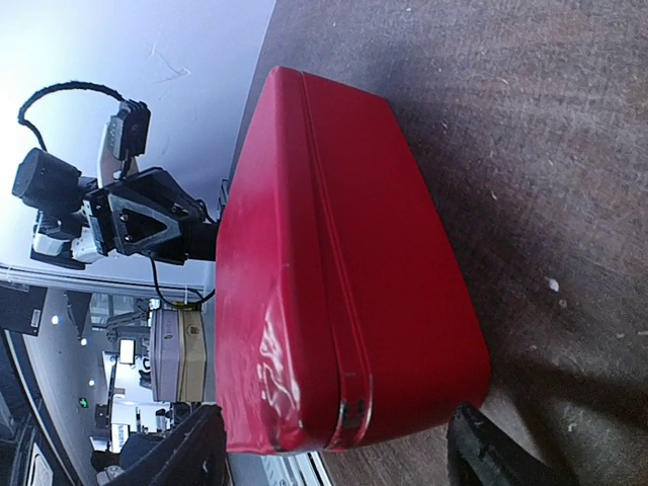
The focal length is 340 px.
Relative to the camera, the spot at column 335, row 207 sits at a depth of 11.7 cm.
Relative to the camera, the spot at column 553, row 436 sits at a depth of 7.9 cm.
Relative to the camera, the spot at column 441, row 225 sits at a depth of 13.4 cm.
Relative to the camera, the spot at column 482, row 94 sits at a depth of 12.1 cm.
Relative to the camera, the spot at column 406, row 378 sits at a depth of 8.9 cm.
Relative to the camera, the spot at column 193, row 46 sits at a depth of 55.4 cm.
The distance between the lens and the spot at column 234, row 459 is 42.4 cm.
